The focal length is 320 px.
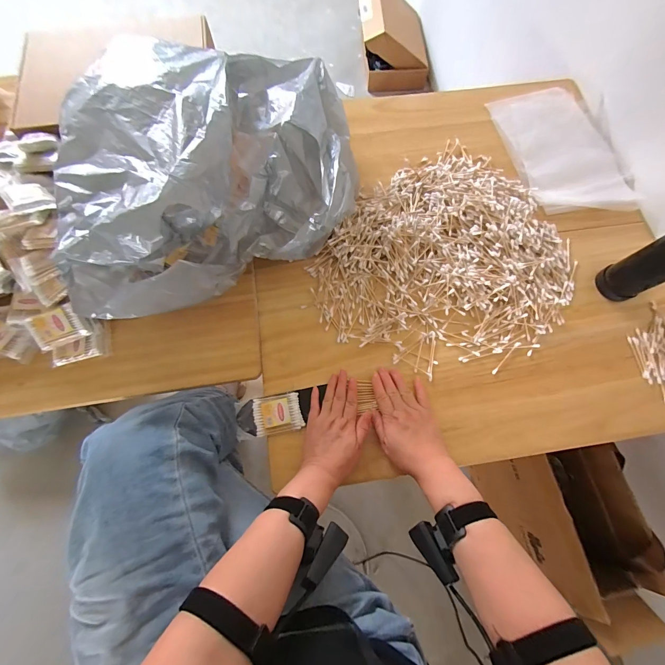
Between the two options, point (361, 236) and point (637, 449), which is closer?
point (361, 236)

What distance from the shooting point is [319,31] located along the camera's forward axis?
55.62 inches

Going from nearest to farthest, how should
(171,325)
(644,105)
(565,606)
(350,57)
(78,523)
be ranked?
(565,606) → (78,523) → (171,325) → (644,105) → (350,57)

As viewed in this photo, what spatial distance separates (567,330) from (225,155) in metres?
0.619

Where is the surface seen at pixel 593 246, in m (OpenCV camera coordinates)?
(0.493, -0.162, 0.594)

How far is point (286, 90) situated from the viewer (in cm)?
50.1

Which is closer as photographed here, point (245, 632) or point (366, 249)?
point (245, 632)

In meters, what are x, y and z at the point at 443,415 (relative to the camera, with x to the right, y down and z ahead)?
(0.182, 0.136, 0.514)

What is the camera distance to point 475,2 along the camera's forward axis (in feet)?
4.481

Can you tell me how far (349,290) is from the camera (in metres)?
0.566

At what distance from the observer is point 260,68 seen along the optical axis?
1.703ft

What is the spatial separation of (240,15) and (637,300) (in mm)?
1882

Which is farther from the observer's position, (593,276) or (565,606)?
(593,276)

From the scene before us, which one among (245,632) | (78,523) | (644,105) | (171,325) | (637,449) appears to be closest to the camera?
(245,632)

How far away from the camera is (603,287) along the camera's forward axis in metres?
0.563

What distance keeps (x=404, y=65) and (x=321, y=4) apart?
63.1cm

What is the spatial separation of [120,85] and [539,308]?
0.756 meters

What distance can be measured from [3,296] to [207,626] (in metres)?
0.586

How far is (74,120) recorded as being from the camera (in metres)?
0.456

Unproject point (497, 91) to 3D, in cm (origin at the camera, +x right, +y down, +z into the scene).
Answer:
(36.4, -53.3, 69.7)

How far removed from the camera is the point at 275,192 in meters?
0.488

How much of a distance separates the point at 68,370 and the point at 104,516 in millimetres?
279

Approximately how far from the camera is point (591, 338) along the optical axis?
541 mm
